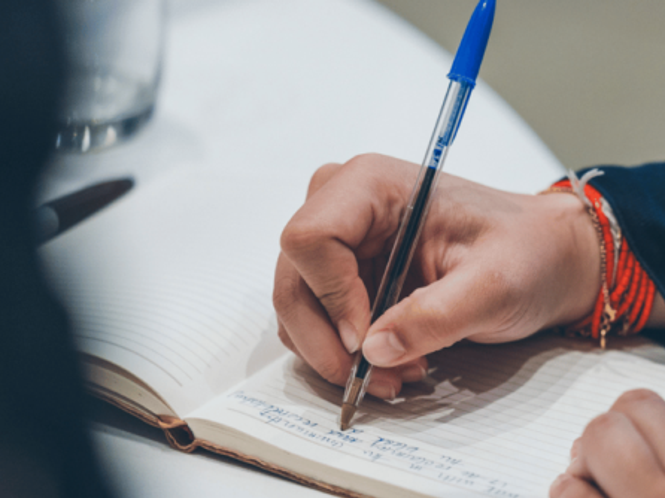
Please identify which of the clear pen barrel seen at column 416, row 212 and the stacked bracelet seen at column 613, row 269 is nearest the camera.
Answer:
the clear pen barrel
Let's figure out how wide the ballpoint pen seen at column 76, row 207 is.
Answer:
~1.0 centimetres
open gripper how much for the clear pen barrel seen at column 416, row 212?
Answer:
~0.6 centimetres
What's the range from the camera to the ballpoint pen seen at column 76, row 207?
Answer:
~29.3 centimetres
